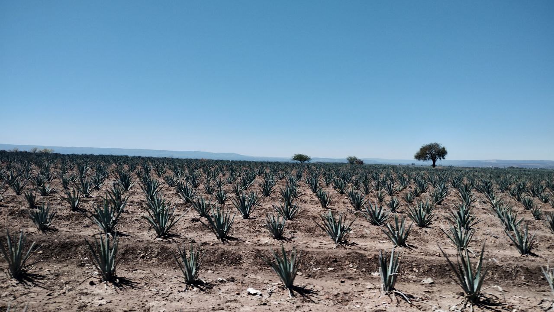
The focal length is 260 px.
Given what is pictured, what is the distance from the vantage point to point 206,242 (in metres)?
4.64

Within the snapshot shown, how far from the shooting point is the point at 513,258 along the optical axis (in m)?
4.08

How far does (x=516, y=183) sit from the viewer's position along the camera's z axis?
41.4ft

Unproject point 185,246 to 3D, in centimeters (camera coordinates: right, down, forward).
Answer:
(-153, 151, 438)

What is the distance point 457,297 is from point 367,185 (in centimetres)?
666

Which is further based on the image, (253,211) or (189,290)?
(253,211)

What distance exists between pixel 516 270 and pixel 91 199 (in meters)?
9.70

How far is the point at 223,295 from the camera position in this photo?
3094 mm

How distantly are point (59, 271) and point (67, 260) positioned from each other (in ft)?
1.34

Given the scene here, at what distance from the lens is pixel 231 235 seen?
5.10 m

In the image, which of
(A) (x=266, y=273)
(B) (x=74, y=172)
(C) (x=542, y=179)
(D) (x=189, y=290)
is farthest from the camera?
(C) (x=542, y=179)

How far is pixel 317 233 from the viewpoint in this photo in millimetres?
5285

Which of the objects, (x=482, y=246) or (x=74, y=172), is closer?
(x=482, y=246)

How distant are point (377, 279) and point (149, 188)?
6.36 metres

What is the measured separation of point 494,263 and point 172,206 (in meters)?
6.96

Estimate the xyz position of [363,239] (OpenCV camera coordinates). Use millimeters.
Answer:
(1634, 1577, 4922)

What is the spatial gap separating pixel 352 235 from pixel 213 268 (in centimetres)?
273

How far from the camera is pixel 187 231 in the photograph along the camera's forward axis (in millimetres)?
5234

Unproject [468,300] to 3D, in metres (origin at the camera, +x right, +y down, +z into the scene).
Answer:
(2.09, 1.57, 2.85)

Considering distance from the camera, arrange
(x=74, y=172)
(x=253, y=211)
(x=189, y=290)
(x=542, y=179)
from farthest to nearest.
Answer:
(x=542, y=179), (x=74, y=172), (x=253, y=211), (x=189, y=290)

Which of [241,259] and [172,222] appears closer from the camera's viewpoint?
[241,259]

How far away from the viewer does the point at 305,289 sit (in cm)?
324

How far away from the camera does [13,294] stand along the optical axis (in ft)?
9.75
